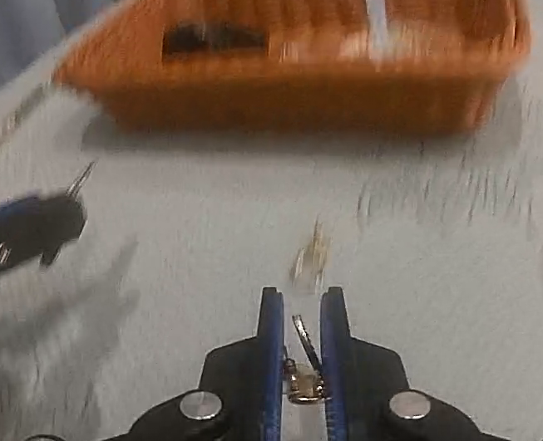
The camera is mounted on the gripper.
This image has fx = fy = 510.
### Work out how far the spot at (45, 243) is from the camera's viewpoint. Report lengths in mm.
168

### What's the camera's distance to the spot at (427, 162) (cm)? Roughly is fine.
26

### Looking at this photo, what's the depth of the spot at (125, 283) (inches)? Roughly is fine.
9

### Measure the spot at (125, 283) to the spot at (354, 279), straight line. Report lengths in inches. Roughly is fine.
4

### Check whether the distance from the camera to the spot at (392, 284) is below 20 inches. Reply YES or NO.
YES

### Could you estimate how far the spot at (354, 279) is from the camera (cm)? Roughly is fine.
21

